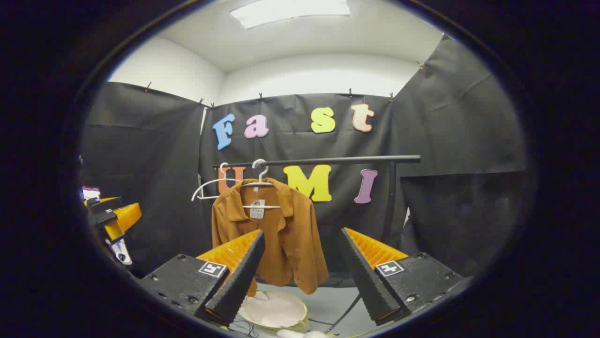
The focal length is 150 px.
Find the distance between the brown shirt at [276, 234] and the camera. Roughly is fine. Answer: 0.53 metres, roughly.
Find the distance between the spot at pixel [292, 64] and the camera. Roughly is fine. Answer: 1.58 metres, roughly.
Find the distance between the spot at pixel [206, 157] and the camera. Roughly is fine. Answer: 1.16 metres, roughly.
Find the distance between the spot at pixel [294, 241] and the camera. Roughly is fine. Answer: 0.54 metres, roughly.
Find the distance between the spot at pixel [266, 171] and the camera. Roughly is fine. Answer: 0.54 metres, roughly.
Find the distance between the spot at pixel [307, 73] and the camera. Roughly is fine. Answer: 1.50 metres, roughly.
